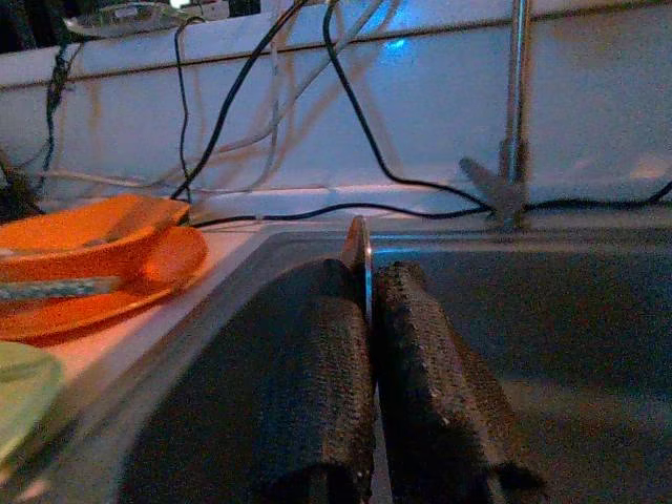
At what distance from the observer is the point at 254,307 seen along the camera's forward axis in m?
0.354

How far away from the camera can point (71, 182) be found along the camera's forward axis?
583mm

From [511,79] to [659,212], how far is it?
195 millimetres

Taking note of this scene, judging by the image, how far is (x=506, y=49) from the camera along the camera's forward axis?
1.296 feet

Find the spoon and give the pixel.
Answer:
(360, 246)

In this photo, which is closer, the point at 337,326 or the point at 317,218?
the point at 337,326

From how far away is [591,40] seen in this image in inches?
14.82

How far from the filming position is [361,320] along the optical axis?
2.87 inches

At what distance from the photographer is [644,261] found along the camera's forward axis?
1.129 ft

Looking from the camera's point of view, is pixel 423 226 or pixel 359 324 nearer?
pixel 359 324

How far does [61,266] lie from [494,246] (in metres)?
0.365

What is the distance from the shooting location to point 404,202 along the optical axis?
0.469 m

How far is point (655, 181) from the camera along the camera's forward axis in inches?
16.08

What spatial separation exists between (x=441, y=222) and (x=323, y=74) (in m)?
0.205

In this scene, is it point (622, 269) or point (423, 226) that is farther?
point (423, 226)

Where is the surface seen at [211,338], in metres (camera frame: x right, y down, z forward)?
(-0.091, 0.068, 0.299)

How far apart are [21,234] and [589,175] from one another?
1.866 ft

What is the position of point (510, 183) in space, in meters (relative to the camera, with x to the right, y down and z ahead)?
(0.160, -0.056, 0.382)
